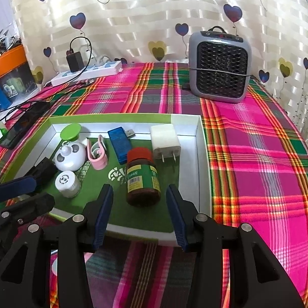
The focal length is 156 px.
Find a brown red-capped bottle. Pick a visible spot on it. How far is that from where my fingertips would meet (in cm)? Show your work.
Where the fingertips would meet: at (139, 191), depth ≈ 12.9 cm
Brown red-capped bottle: at (142, 175), depth ≈ 13.5 cm
Forward = object depth − fingertip depth = 13.5 − 12.9 = 0.6 cm
Right of the fingertips ≈ 0.3 cm
Down from the fingertips ≈ -1.4 cm
Straight-line distance = √(forward² + right² + down²) = √(0.6² + 0.3² + (-1.4)²) = 1.6 cm
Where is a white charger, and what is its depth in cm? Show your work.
Location: (164, 141)
Edge pixels: (151, 144), (179, 141)
Apparent size = √((179 − 151)² + (144 − 141)²) = 28 px
Real size ≈ 3.2 cm
Distance = focal length × real size / apparent size = 156 × 3.2 / 28 = 17.8 cm
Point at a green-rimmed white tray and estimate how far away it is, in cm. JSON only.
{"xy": [202, 171], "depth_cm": 14.6}
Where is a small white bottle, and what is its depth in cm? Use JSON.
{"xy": [66, 183], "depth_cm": 15.3}
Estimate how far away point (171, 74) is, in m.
0.38
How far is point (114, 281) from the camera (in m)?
0.10
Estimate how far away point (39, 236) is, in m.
0.06
